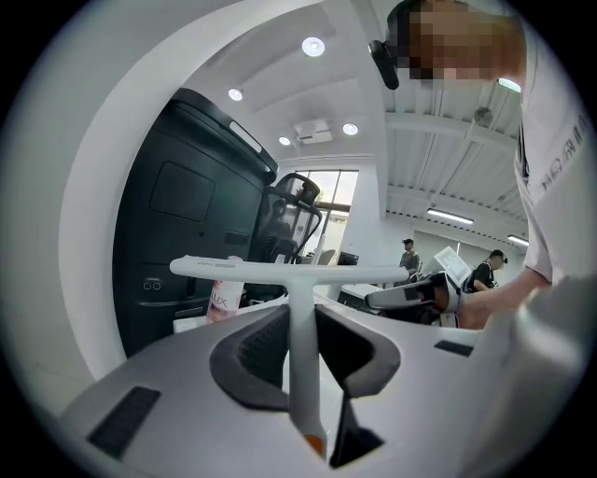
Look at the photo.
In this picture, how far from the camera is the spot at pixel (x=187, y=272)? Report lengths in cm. 10.0 cm.
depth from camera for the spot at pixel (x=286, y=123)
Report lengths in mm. 4343 mm.
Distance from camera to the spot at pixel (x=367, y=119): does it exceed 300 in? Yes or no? No.
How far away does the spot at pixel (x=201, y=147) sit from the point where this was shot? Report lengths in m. 0.290 m.
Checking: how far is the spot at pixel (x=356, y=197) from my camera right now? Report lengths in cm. 461.3 cm.
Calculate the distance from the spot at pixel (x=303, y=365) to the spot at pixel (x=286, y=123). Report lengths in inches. 237.8 in.
